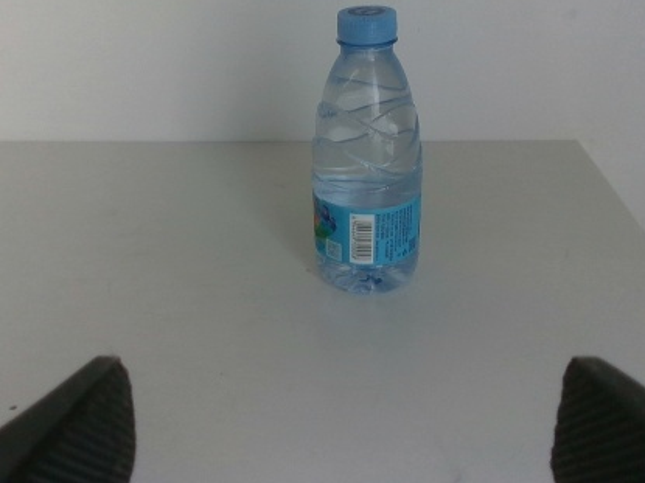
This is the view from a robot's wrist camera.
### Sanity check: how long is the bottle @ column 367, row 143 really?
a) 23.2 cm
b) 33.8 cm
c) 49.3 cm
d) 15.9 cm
d

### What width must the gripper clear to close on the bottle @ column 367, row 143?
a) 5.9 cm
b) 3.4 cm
a

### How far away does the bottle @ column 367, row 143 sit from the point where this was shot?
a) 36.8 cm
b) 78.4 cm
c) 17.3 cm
a

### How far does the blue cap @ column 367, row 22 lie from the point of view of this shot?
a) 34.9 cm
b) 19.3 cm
a

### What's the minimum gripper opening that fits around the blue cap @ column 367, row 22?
2.9 cm.

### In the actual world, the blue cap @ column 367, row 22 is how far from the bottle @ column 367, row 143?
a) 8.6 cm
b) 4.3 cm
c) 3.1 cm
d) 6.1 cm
d

